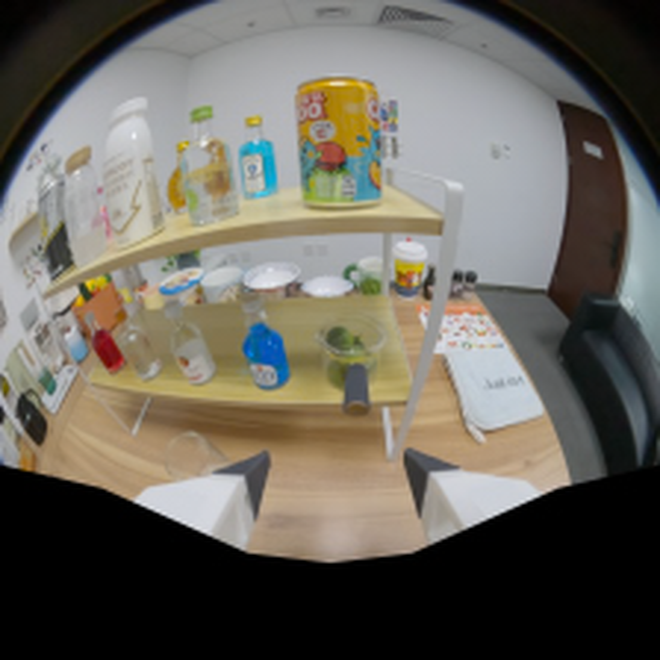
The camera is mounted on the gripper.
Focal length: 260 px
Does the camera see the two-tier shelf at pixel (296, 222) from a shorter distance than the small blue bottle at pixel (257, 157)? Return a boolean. True
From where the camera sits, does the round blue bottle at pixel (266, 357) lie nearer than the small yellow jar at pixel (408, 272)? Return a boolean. True
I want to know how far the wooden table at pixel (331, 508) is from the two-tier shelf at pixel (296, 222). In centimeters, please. 33.4
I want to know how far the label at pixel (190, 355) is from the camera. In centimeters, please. 23.4
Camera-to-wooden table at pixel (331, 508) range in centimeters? 28.5
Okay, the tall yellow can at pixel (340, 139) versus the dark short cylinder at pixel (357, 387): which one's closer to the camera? tall yellow can
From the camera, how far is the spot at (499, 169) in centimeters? 144.3
